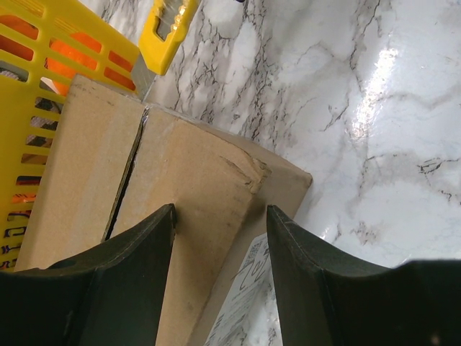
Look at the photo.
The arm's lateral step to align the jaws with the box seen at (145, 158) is 44 mm to the left.
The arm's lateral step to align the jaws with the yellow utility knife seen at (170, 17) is 25 mm to the left.
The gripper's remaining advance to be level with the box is 30 mm.
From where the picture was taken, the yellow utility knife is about 143 mm away.
